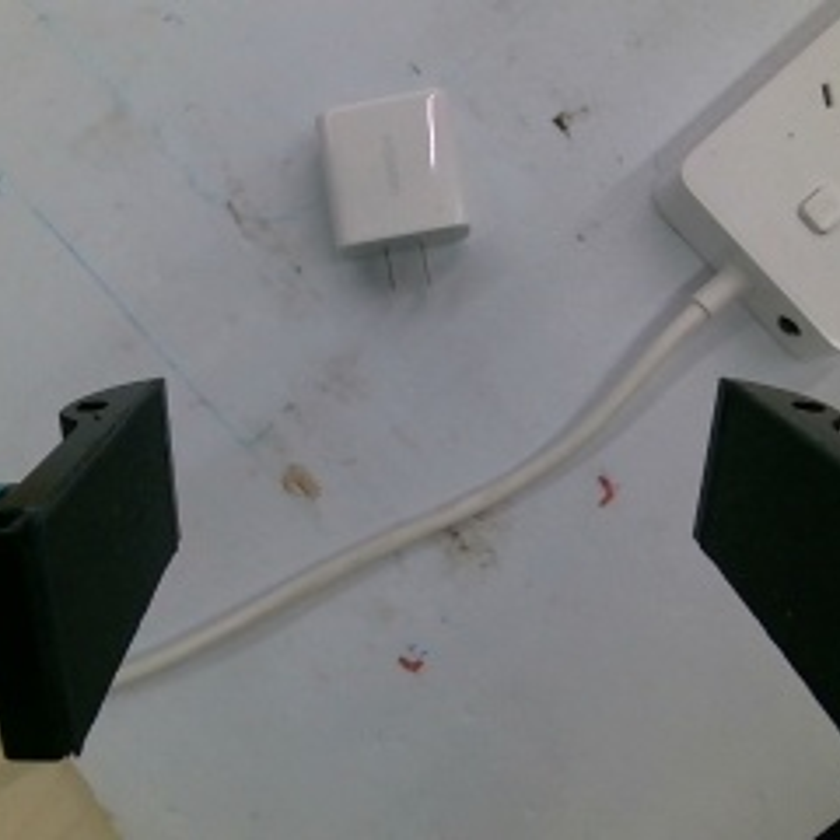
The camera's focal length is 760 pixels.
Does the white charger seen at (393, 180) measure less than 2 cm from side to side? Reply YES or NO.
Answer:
NO
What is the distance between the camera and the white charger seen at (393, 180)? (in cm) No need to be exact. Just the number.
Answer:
26
